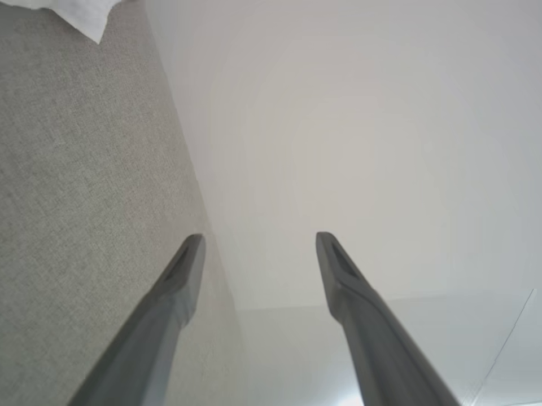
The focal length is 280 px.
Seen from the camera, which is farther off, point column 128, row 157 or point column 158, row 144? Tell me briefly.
Point column 158, row 144 is deeper.
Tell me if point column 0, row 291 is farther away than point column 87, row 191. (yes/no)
no
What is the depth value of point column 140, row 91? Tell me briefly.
Around 256 millimeters.
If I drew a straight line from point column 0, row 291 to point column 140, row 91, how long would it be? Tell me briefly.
Around 200 millimeters, point to point.
